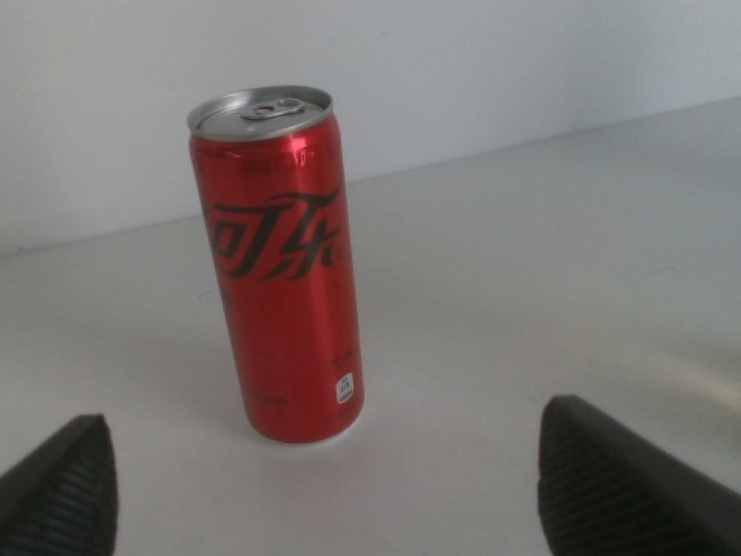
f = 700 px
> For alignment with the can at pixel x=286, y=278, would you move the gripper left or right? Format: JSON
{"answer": "left"}
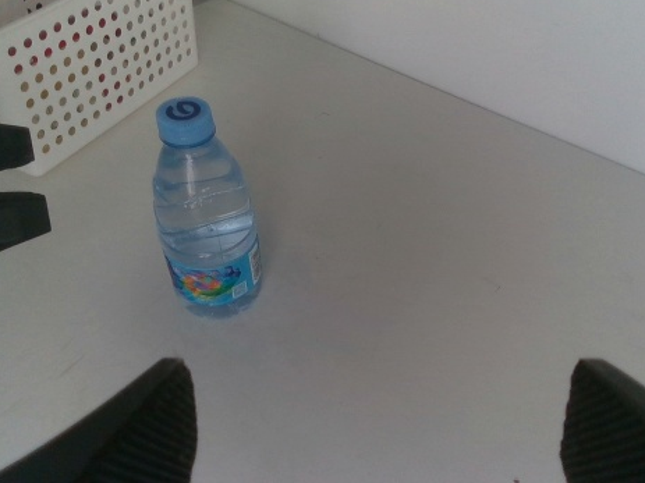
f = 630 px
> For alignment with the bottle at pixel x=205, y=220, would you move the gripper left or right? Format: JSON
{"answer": "left"}
